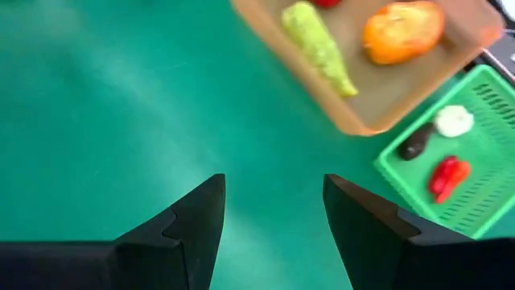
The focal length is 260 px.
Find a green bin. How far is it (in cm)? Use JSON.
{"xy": [475, 162], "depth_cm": 29.9}
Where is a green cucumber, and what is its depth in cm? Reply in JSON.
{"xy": [318, 43], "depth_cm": 27.8}
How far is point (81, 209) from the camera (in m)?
0.300
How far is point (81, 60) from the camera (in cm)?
33.0
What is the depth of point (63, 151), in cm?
31.1
